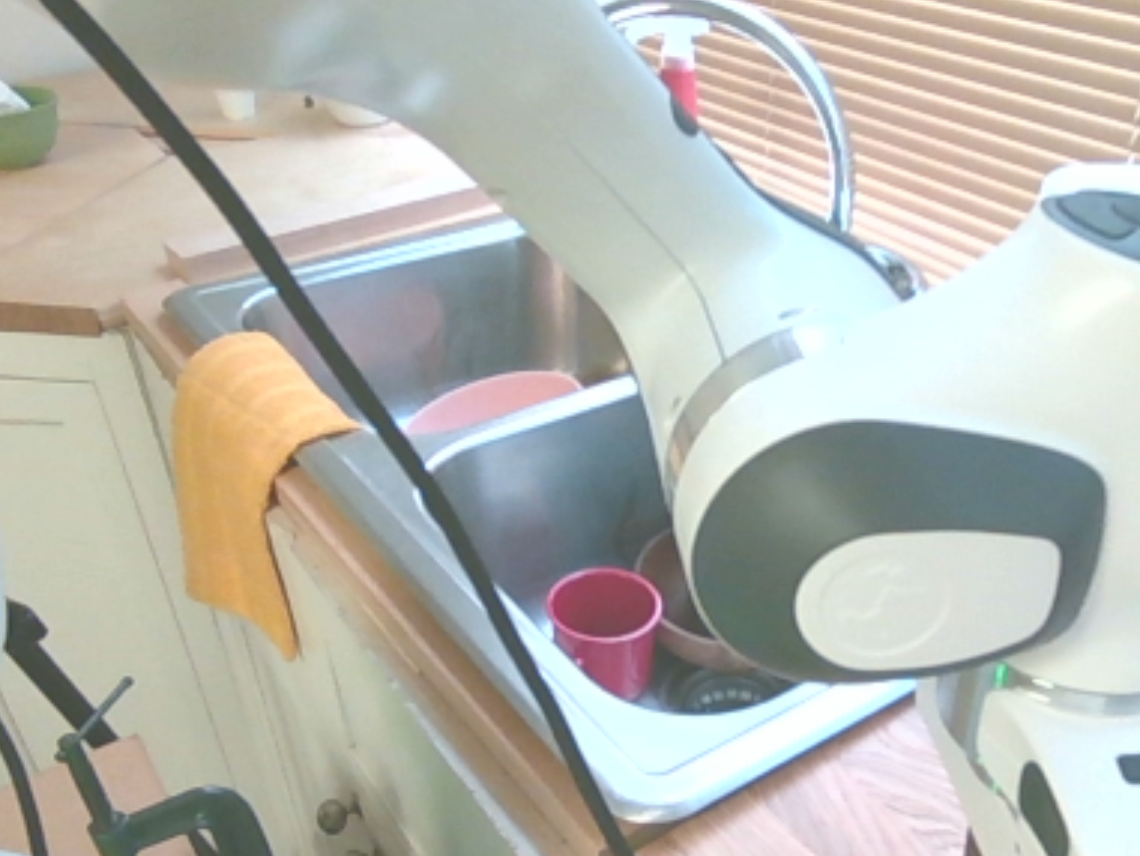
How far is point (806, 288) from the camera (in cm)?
35.0
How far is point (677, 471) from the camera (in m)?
0.330
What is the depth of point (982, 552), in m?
0.295
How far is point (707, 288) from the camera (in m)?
0.372
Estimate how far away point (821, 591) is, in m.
0.300
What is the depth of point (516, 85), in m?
0.327
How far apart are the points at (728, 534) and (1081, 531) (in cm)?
9.0
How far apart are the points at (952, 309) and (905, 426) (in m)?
0.037
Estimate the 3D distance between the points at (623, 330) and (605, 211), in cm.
4.5
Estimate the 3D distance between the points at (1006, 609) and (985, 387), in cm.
5.8
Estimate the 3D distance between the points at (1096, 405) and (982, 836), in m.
0.209
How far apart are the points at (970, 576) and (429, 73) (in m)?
0.190
